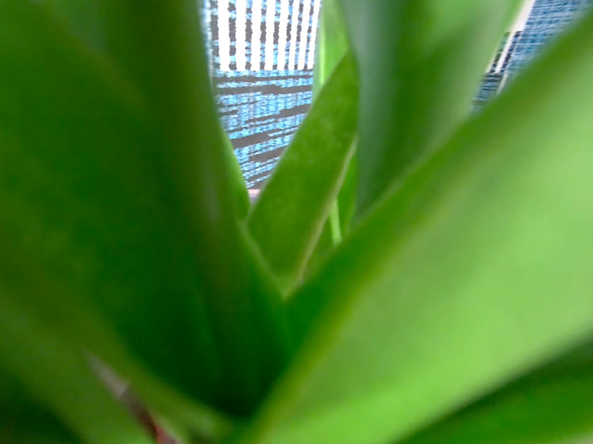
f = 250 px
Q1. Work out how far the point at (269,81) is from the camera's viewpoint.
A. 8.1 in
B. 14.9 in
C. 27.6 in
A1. A.

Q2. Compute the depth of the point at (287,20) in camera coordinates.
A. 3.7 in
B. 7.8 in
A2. B.

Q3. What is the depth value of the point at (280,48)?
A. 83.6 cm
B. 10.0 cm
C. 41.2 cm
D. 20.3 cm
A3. D.

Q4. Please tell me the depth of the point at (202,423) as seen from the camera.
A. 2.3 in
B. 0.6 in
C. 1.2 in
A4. A.

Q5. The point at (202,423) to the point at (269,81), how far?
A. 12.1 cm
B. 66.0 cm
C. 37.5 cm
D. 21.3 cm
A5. D.

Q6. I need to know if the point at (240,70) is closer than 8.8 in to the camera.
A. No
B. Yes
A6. B.

